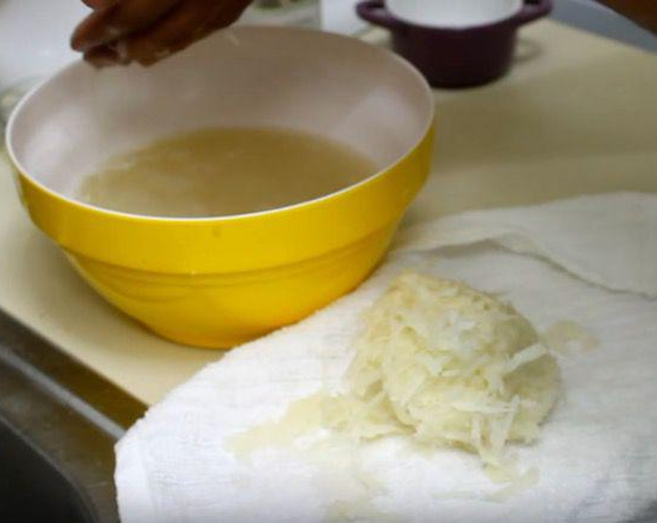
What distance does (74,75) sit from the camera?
0.69 m

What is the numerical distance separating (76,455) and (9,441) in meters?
0.06

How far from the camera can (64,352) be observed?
0.60 m

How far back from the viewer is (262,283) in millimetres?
550

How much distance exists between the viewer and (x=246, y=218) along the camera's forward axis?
0.52 meters

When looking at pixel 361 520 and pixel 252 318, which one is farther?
pixel 252 318

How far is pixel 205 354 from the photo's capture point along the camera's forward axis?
593mm

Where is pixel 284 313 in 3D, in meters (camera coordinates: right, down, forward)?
(-0.02, 0.03, 0.58)

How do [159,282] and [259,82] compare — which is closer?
[159,282]

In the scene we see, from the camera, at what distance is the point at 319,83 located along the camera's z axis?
2.42ft

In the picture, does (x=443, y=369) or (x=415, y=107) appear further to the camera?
(x=415, y=107)

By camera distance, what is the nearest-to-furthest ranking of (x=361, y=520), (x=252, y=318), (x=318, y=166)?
(x=361, y=520) → (x=252, y=318) → (x=318, y=166)

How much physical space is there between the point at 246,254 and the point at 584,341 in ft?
0.62

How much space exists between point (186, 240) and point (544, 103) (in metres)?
0.42

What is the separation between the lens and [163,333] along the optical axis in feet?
1.96

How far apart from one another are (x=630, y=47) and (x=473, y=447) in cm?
57

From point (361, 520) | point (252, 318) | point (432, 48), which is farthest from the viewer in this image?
point (432, 48)

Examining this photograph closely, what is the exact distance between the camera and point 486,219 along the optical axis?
0.64 meters

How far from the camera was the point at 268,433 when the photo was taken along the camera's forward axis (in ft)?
1.66

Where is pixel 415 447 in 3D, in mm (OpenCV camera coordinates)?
(41, 88, 495)

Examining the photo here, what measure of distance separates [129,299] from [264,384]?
92 millimetres

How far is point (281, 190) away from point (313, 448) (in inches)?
7.8

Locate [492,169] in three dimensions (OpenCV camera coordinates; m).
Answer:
(0.12, -0.07, 0.75)
